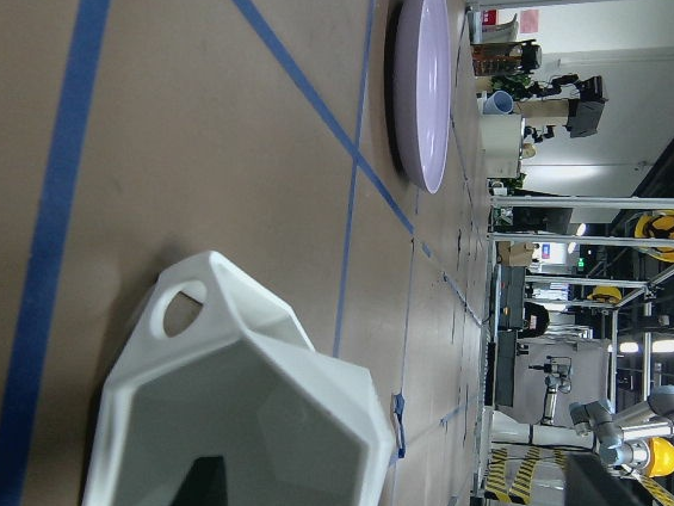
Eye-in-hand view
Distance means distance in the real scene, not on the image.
| pixel (315, 93) distance from pixel (162, 491) | 219 mm |
| pixel (148, 44) distance from pixel (165, 142) | 29 mm |
| pixel (233, 227) distance from pixel (327, 73) | 138 mm |
| front-most of pixel (315, 93), pixel (233, 227) | pixel (233, 227) |
| depth of pixel (165, 142) | 179 mm |
| pixel (327, 73) depth value | 319 mm |
